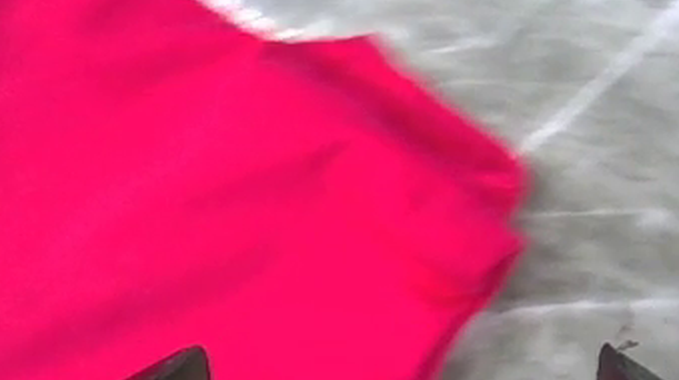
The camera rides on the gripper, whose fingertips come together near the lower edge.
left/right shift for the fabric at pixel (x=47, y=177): 0.114 m left
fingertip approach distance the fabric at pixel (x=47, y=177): 0.098 m
